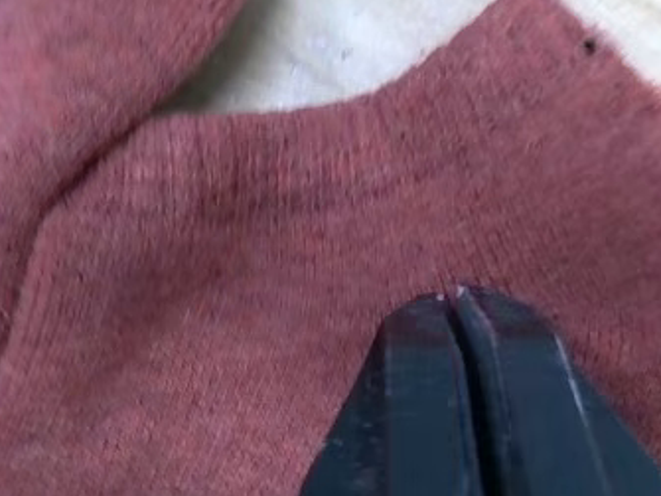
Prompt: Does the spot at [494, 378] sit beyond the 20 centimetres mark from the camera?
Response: no

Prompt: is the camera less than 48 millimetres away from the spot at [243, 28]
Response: no

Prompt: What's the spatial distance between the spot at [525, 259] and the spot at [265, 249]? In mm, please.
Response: 33

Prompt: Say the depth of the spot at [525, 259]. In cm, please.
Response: 9.8

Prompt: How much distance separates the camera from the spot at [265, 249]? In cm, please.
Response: 10.0

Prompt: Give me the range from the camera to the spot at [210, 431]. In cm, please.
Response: 9.7

